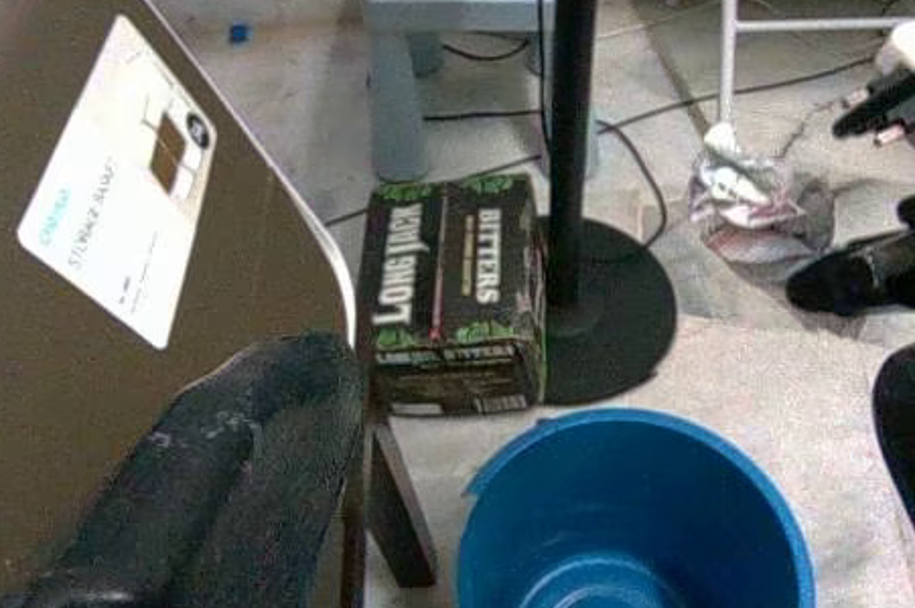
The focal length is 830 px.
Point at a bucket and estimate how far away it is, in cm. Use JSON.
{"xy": [636, 590], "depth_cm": 82.8}
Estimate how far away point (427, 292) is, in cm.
86.1
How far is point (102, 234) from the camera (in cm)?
21.3
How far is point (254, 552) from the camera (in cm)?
7.0
